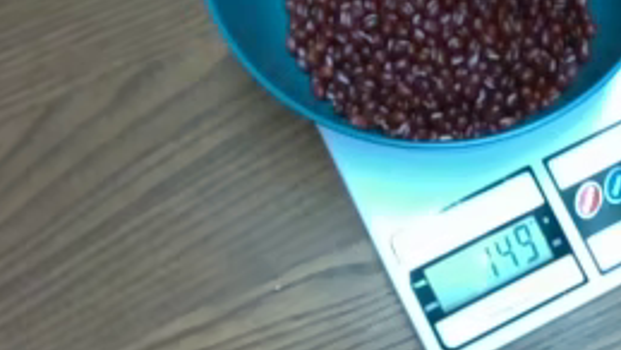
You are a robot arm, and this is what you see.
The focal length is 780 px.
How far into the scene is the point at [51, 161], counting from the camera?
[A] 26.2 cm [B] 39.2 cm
B
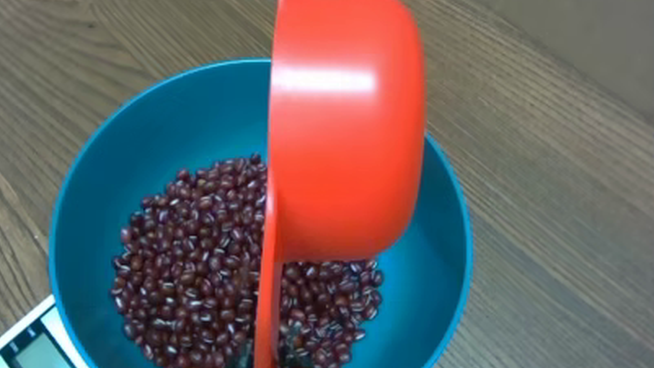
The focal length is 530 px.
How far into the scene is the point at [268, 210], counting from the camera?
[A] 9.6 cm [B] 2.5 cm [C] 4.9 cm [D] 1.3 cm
A
